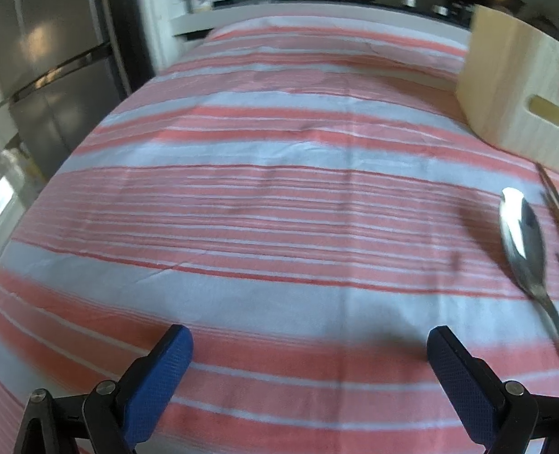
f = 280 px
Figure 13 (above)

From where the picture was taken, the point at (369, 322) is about 11 cm away.
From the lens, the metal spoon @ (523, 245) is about 11 cm away.
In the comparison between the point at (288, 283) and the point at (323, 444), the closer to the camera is the point at (323, 444).
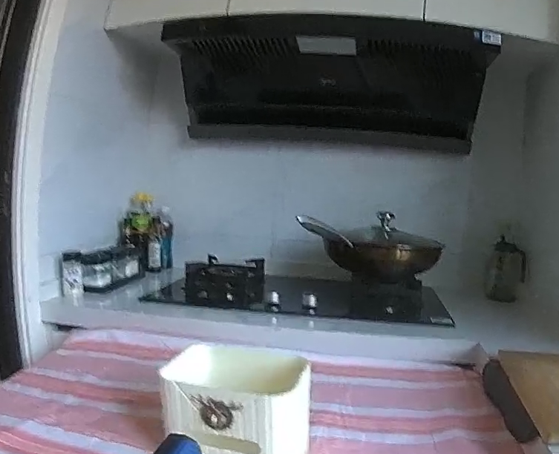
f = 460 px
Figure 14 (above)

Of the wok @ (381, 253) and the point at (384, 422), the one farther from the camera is the wok @ (381, 253).
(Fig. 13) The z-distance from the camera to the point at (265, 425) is 9 cm.
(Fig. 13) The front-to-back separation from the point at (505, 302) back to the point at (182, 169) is 8 cm.
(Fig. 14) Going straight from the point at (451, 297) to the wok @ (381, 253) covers 34 cm.
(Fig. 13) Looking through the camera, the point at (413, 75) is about 29 cm away.
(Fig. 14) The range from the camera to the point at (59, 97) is 105 cm.
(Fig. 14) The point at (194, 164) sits 154 cm from the camera.
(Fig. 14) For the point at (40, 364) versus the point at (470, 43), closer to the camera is the point at (40, 364).
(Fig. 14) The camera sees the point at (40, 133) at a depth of 99 cm.
